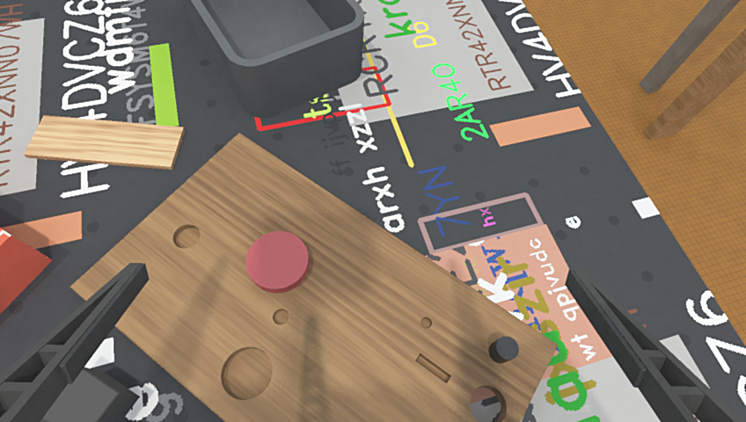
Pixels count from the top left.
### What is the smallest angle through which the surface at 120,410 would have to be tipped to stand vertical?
0°

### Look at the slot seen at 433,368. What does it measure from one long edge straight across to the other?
0.4 cm

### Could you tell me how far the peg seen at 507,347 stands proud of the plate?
1.2 cm

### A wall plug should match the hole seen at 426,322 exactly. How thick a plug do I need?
0.6 cm

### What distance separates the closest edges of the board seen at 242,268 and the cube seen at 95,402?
1.5 cm

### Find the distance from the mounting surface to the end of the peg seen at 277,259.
0.7 cm

